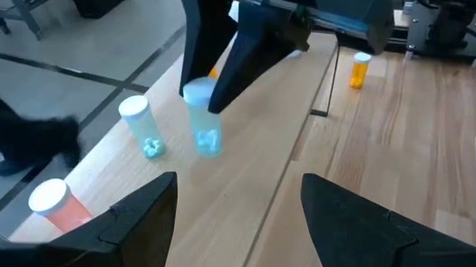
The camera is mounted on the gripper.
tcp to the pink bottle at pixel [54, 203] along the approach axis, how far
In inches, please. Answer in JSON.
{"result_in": 2.7}

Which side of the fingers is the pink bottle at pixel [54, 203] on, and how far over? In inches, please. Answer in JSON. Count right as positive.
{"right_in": -4.7}

